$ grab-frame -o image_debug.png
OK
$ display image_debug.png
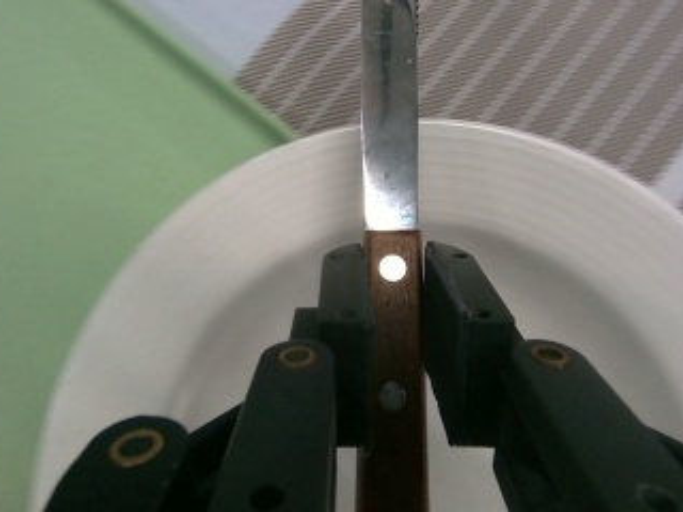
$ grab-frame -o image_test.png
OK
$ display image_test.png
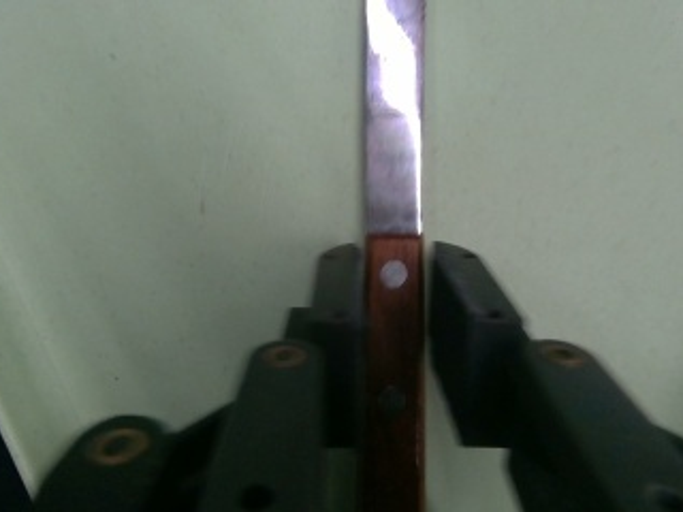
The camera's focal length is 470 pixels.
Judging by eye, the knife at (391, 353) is 9 cm from the camera.
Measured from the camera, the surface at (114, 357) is 12 cm away.
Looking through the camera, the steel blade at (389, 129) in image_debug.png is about 10 cm away.
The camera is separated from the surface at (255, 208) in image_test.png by 12 cm.
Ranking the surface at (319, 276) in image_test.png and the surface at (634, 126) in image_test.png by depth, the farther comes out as the surface at (634, 126) in image_test.png.
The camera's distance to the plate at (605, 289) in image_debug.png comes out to 13 cm.
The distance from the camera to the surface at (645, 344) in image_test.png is 11 cm.
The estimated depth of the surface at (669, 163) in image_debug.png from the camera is 17 cm.
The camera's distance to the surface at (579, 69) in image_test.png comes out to 12 cm.
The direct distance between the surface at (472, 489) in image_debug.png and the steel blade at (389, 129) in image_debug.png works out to 12 cm.
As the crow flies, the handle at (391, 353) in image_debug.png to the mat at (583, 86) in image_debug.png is 15 cm.
